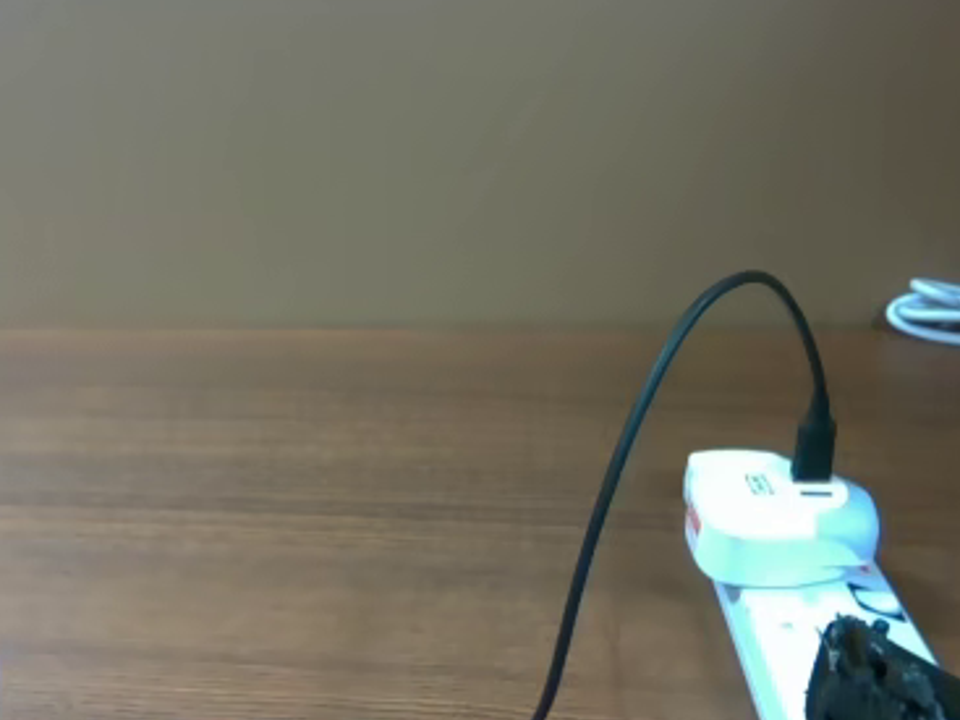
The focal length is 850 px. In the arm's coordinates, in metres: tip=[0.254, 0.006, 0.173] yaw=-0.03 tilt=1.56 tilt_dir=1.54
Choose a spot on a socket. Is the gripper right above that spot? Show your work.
Socket: pixel (783, 587)
Going straight down, the gripper lands: below the picture
Offset right in the picture: about 0.141 m
Offset up in the picture: about 0.186 m
Picture right, in the arm's axes = (cos(yaw), sin(yaw)) = (cos(-0.03), sin(-0.03)) = (1.000, -0.030)
Picture up, in the arm's axes = (-sin(yaw), cos(yaw)) = (0.030, 1.000)
Move = offset right * picture right + offset up * picture up = 0.141 * (1.000, -0.030) + 0.186 * (0.030, 1.000) = (0.147, 0.182) m
Target = tip + move = (0.254, 0.006) + (0.147, 0.182) = (0.401, 0.188) m
Length of the move = sqrt(0.147^2 + 0.182^2) = 0.234 m
Lined up (within 0.02 m)? 0.234 >= 0.02, so no
